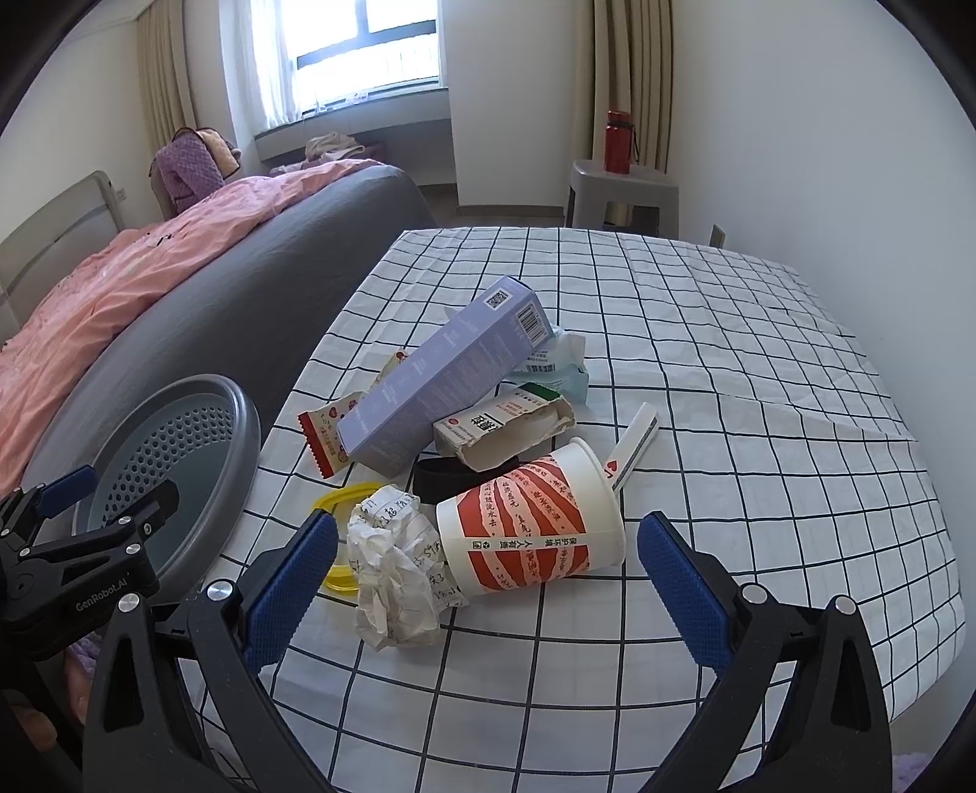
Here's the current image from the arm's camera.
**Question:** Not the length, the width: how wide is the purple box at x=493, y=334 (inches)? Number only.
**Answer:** 1.9

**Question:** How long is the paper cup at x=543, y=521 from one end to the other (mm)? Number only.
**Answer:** 81

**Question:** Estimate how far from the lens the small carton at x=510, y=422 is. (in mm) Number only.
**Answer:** 223

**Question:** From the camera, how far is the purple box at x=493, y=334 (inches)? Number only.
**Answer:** 8.6

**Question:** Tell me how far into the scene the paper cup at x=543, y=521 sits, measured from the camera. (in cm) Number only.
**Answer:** 15.9

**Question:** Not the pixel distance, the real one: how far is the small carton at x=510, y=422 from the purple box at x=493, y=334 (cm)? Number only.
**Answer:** 5.3

